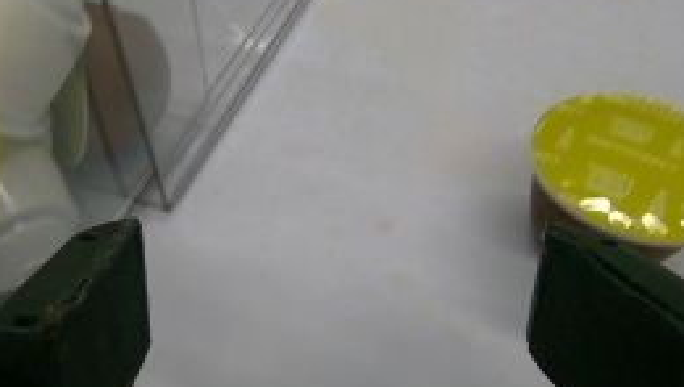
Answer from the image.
depth of the yellow-green lid: 156mm
range the surface at <301, 375> to the surface at <572, 311>: 80mm
depth of the surface at <530, 275>: 174mm
